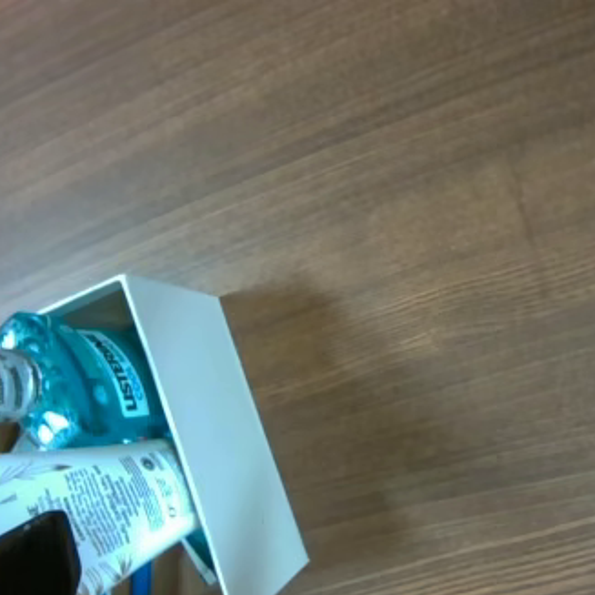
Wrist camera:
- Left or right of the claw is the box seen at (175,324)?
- left
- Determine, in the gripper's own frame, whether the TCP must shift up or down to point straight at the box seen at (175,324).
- down
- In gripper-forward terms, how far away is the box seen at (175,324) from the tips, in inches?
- 9.0 inches
